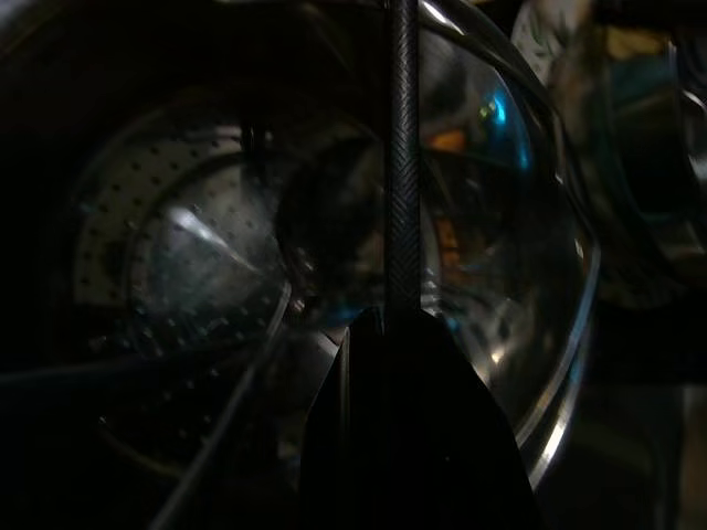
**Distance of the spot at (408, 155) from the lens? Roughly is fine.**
9 cm

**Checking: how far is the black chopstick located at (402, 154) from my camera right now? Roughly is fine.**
9 cm

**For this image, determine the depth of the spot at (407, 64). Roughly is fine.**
9 cm

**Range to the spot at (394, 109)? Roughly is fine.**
9 cm

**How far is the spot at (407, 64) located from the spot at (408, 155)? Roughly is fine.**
2 cm

